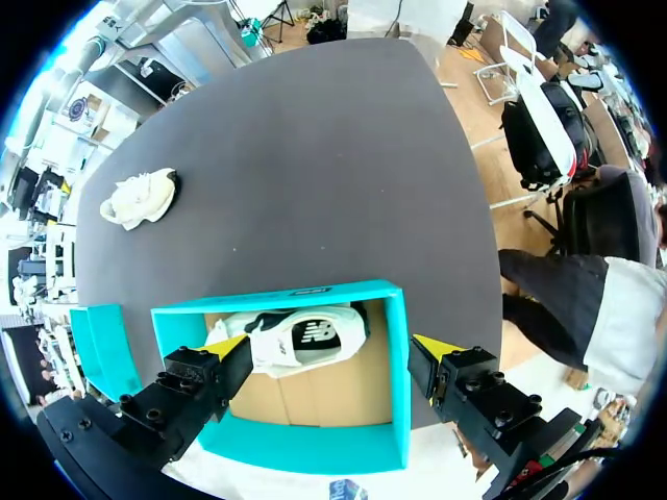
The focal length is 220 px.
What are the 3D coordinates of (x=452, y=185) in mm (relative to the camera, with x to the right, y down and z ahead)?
(225, -129, 350)

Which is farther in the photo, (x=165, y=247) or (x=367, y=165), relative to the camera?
(x=165, y=247)

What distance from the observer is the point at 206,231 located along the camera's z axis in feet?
1.328

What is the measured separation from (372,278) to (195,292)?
363 mm

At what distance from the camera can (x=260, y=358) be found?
10.93 inches

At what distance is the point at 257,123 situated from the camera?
0.405m

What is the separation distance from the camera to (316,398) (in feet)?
1.164

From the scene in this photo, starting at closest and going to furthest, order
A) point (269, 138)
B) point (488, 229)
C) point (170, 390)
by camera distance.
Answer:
point (170, 390) < point (488, 229) < point (269, 138)

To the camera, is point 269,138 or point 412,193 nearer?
point 412,193

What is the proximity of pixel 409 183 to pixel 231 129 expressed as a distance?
0.407 meters

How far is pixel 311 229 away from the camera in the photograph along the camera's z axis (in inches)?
14.86

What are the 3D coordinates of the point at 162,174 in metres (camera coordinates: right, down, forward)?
(-0.376, -0.180, 0.358)

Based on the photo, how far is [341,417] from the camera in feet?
1.134

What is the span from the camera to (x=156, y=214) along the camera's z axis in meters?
0.404

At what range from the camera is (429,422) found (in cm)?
32.6

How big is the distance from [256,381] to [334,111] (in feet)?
1.868

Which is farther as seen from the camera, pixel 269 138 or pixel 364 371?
pixel 269 138

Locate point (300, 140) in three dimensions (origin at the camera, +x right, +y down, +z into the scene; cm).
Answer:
(-6.0, -22.7, 39.0)

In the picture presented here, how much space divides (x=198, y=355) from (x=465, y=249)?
0.404 m

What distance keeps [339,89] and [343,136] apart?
0.142 meters

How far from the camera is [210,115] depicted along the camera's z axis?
16.84 inches

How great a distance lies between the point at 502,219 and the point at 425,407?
3.898 feet

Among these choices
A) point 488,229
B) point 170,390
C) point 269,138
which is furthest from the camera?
point 269,138
